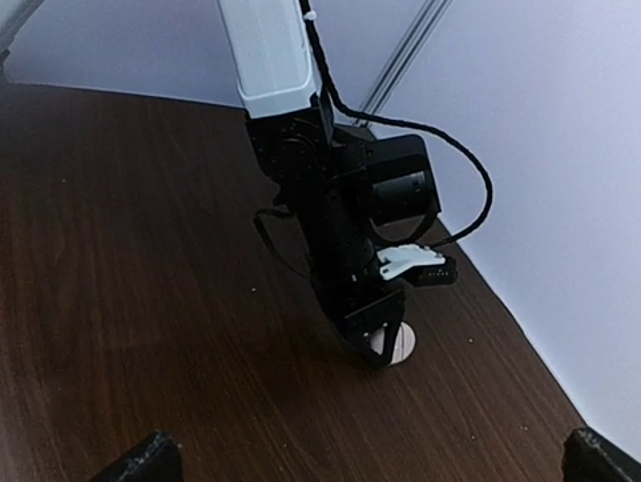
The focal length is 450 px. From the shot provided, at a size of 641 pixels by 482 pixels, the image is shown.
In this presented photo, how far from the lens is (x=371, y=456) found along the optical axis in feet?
1.28

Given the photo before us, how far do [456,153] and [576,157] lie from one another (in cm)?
23.1

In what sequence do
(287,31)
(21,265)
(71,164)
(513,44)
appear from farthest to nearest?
(513,44) → (71,164) → (21,265) → (287,31)

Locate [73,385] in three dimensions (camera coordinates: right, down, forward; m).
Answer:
(-0.198, 0.115, 0.313)

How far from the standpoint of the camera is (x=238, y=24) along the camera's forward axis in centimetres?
28.1

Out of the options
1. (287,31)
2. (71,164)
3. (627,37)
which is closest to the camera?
(287,31)

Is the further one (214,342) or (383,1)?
(383,1)

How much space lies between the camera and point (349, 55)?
2.710ft

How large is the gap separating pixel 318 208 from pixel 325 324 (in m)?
0.17

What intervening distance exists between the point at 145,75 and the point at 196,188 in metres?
0.27

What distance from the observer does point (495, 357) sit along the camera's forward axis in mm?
577

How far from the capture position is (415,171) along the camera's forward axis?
1.199ft

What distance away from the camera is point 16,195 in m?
0.40

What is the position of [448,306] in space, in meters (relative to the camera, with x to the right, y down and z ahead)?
(0.179, 0.093, 0.611)

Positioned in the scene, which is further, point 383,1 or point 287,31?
point 383,1

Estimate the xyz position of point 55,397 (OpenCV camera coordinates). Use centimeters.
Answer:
(-20.9, 12.2, 29.8)

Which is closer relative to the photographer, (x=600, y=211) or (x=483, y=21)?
(x=600, y=211)

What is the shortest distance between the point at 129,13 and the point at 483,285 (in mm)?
697

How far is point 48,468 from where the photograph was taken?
0.848 feet

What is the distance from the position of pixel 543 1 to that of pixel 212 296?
2.272 feet

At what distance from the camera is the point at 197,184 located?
1.810ft

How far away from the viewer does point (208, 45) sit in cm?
68.2

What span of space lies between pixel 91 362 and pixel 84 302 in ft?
0.20
